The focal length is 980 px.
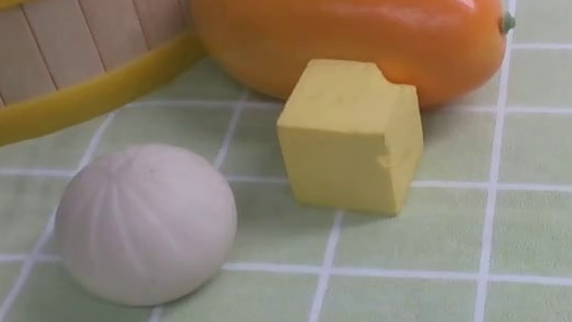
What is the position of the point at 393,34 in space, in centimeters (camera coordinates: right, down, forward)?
(3.3, -4.0, 30.7)

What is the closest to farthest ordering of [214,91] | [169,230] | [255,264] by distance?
[169,230] → [255,264] → [214,91]

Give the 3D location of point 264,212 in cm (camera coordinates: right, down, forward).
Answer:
(-0.7, 1.7, 31.6)

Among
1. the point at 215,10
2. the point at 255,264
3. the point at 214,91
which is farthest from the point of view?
the point at 214,91

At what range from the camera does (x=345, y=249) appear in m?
0.297

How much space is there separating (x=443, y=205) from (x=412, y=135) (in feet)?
0.079

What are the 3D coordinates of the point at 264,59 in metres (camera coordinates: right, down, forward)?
(-0.007, -0.034, 0.335)

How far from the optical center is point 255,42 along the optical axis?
1.093 feet

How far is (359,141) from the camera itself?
11.30 inches

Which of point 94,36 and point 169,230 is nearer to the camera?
point 169,230

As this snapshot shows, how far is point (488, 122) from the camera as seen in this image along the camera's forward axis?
331mm

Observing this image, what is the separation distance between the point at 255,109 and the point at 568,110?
0.111 metres

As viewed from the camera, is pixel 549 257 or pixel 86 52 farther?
pixel 86 52

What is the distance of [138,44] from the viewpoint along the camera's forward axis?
14.39 inches

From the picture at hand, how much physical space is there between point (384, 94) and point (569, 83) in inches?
3.28

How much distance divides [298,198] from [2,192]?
0.346ft

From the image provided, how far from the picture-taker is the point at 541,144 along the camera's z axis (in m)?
0.318

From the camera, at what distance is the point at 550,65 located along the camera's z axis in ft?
1.144

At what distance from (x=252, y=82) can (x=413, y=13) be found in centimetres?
7.0

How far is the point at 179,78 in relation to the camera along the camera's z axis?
1.245ft

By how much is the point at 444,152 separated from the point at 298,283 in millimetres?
71

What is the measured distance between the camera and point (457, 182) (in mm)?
311

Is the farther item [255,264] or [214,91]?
[214,91]
